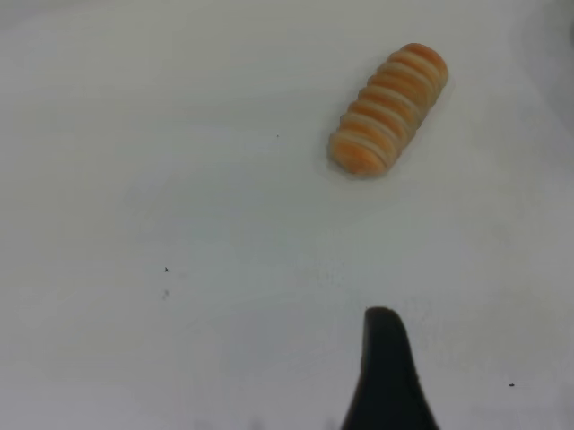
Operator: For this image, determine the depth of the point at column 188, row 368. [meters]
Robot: 0.44 m
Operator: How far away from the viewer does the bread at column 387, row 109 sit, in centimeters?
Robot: 49 cm
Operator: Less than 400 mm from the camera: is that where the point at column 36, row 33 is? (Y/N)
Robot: N
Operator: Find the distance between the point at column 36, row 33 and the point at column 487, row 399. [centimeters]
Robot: 55 cm
